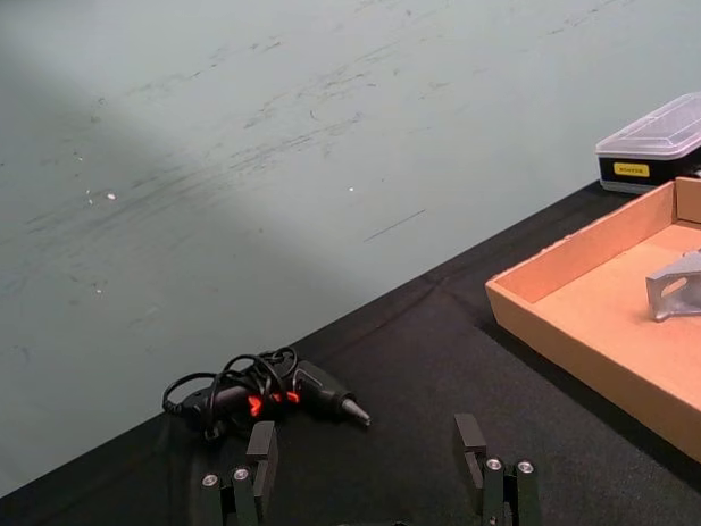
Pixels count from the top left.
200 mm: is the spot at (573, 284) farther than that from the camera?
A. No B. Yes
B
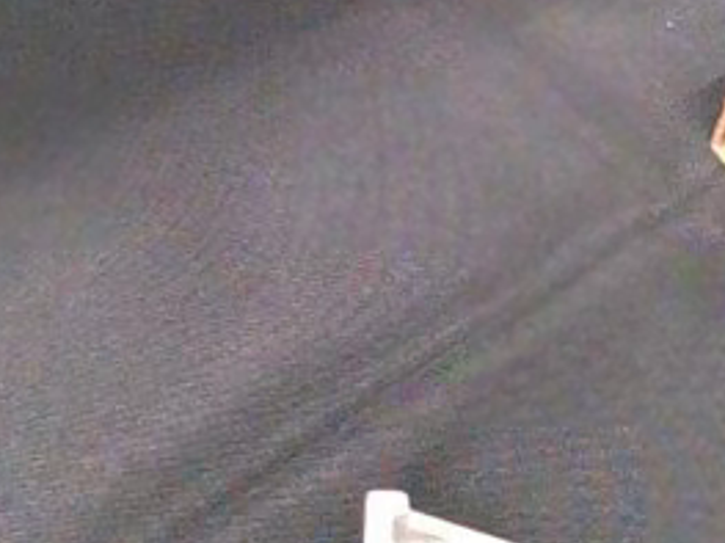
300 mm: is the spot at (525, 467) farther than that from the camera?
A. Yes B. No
B
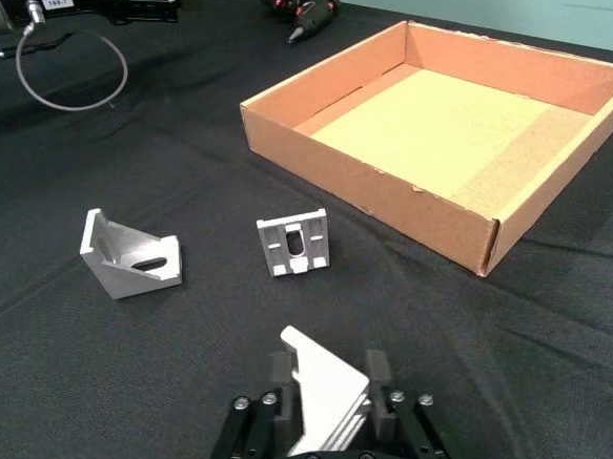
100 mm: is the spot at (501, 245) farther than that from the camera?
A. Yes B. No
A
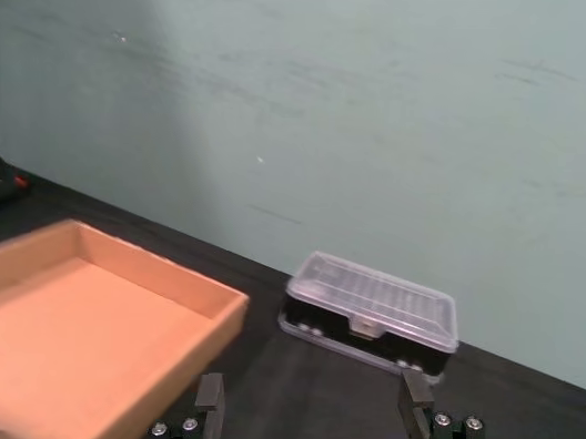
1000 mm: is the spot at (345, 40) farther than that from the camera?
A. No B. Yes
A
